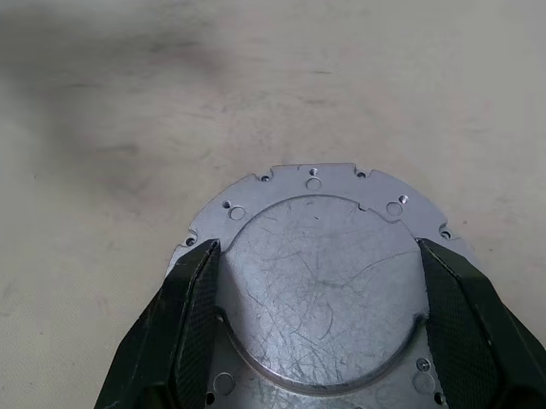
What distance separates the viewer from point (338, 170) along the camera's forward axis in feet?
0.391

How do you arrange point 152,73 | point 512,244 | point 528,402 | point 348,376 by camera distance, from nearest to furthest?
point 528,402, point 348,376, point 512,244, point 152,73

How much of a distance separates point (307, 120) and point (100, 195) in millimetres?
106

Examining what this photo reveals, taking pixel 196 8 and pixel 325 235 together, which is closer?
pixel 325 235

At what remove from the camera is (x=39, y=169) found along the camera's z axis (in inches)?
7.28

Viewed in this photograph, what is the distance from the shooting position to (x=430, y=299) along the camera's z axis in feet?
0.303

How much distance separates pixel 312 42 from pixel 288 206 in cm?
14.7

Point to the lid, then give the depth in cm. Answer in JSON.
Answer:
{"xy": [322, 292], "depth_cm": 9.6}

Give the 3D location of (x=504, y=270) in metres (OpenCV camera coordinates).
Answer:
(0.088, 0.025, 0.142)

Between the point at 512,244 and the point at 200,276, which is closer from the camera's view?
the point at 200,276

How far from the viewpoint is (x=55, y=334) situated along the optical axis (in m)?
0.136

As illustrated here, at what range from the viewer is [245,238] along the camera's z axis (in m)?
0.107

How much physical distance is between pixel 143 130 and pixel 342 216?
128 millimetres

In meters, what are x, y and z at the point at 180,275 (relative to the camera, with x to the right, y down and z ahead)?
(-0.021, 0.016, 0.085)

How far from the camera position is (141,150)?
187 millimetres

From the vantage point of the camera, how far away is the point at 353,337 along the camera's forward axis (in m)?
0.090

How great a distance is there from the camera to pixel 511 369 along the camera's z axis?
0.063 meters

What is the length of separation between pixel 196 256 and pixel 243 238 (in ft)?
0.056
